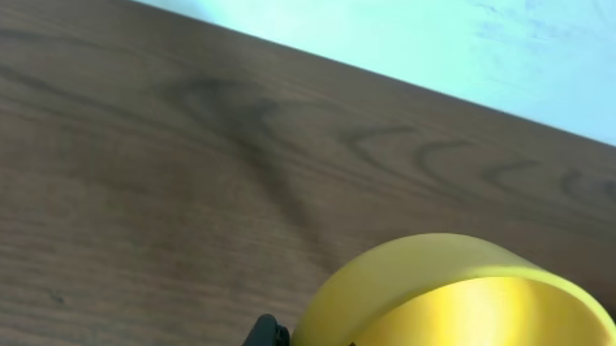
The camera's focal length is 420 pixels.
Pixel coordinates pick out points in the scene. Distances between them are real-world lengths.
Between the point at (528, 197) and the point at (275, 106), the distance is thirty-five centimetres.
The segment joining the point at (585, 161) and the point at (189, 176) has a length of fifty-seven centimetres.
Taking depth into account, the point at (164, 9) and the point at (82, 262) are twenty-seven centimetres apart.
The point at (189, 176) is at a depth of thirty-nine centimetres.
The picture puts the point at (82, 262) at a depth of thirty-four centimetres.
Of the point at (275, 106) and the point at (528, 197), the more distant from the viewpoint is the point at (528, 197).
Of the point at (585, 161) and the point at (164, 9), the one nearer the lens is the point at (164, 9).
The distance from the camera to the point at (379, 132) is fifty centimetres.
